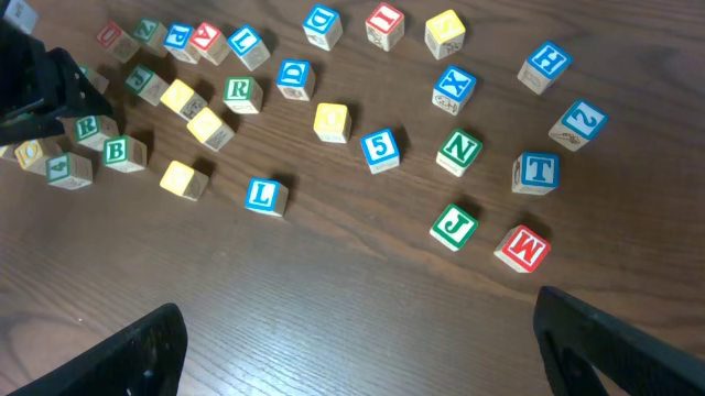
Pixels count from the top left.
1. A person facing toward the camera: which side of the green-edged cube located at 461,147 is the yellow cube located at 332,124 on for them, right or left?
Right
2. Seen by the camera, which item is not farther right, the green-edged cube located at 461,147 or the yellow cube located at 332,124?
The yellow cube
